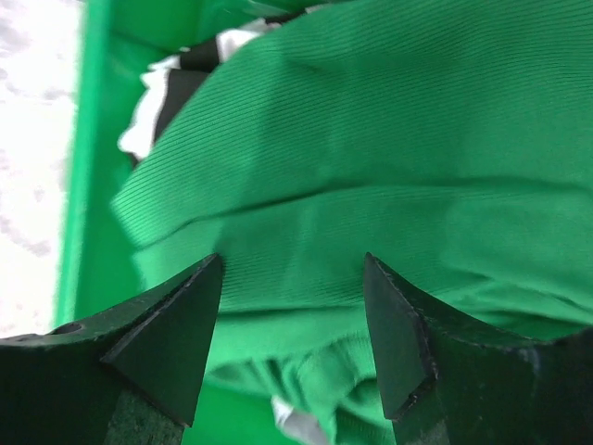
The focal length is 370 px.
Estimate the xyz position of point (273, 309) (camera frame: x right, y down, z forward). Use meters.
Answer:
(-0.013, 0.038, 0.156)

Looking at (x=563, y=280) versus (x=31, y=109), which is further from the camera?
(x=31, y=109)

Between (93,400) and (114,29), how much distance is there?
133mm

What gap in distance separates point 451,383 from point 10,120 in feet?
0.907

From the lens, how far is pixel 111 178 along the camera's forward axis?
0.165m

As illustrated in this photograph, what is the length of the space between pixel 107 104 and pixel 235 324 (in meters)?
0.107

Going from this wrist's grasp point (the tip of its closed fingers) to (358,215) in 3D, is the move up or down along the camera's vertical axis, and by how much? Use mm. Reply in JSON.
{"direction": "up", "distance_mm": 20}

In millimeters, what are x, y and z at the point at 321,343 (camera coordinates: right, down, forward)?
(7, 53, 158)

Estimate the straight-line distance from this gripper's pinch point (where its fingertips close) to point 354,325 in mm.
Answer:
38

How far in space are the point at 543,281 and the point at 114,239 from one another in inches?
7.62

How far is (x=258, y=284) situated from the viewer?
146 mm

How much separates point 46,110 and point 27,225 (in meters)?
0.078

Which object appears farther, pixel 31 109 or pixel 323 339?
pixel 31 109

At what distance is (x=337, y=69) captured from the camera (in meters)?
0.126

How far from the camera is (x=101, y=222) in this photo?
0.169m

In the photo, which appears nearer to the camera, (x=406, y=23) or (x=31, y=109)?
(x=406, y=23)

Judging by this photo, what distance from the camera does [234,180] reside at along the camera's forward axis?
136 millimetres

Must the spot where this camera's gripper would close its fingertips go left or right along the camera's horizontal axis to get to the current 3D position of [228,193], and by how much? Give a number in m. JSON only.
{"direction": "left", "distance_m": 0.023}

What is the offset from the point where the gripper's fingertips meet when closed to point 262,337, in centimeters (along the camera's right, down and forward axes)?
(-1.3, 3.2, 0.9)

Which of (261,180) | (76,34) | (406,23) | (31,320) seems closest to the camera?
(406,23)

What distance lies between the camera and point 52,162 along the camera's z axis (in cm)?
22.3

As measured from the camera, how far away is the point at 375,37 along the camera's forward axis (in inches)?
4.63

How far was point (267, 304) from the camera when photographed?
0.493 ft

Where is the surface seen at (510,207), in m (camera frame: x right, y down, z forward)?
(0.081, -0.005, 0.142)

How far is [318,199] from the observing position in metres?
0.140

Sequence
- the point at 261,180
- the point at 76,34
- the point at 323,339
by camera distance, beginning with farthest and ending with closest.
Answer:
1. the point at 76,34
2. the point at 323,339
3. the point at 261,180

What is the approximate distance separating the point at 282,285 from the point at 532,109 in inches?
4.48
